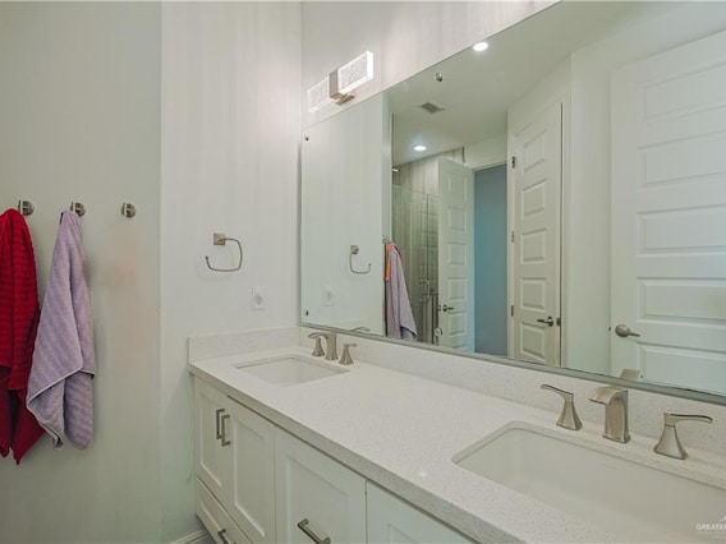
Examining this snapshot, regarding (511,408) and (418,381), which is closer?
(511,408)

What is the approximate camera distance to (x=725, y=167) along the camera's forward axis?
78 centimetres

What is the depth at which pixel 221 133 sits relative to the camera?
63.9 inches

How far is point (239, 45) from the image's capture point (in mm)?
1686

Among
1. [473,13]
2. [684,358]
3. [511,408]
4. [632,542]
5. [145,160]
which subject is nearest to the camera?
[632,542]

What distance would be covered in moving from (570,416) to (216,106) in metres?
1.75

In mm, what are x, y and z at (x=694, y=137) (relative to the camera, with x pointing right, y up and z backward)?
(741, 301, -817)

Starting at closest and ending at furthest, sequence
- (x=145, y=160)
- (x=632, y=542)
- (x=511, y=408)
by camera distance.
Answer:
(x=632, y=542), (x=511, y=408), (x=145, y=160)

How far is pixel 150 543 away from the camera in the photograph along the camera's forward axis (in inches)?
57.9

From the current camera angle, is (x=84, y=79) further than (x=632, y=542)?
Yes

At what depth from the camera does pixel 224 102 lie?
1.63 meters

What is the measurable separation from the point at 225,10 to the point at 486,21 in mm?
1171

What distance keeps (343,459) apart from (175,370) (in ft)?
3.35

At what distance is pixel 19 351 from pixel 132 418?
47 centimetres

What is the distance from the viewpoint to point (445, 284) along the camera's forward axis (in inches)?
54.9

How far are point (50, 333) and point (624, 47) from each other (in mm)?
2005

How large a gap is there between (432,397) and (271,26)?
6.19ft

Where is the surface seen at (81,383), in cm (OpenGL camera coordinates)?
(-109, -43, -139)

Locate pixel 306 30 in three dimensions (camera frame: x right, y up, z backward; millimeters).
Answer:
(-302, 1279, -1912)

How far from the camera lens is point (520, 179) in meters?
1.17

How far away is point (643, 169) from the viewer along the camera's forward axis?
89 cm

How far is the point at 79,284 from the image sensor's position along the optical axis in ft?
4.56

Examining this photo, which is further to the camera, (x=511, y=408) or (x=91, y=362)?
(x=91, y=362)
